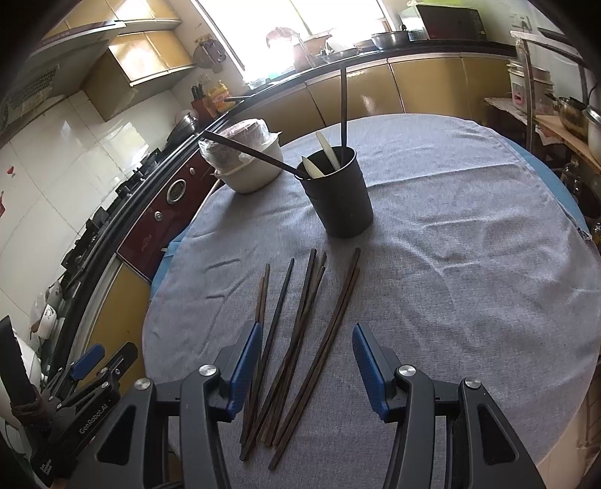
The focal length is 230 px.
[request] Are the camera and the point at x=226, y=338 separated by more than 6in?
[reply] yes
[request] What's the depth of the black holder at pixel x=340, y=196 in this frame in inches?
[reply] 10.1
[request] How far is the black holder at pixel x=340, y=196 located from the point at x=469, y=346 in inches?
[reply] 8.3
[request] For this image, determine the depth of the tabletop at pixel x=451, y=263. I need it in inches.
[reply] 8.6
